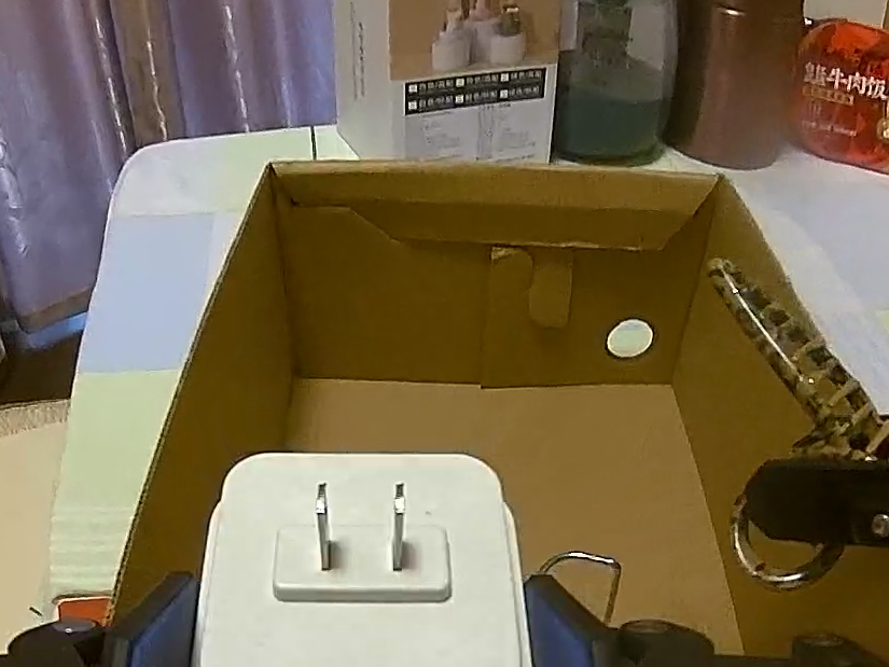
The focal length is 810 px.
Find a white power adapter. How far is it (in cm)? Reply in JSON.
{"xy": [359, 626], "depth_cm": 12.4}
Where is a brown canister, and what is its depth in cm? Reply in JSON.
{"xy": [741, 44], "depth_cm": 54.3}
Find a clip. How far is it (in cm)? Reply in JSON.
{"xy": [806, 367], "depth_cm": 16.5}
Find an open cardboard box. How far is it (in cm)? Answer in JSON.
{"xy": [213, 314], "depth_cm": 27.2}
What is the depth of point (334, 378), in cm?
42.7
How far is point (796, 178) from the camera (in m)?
0.595
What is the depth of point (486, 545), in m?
0.137
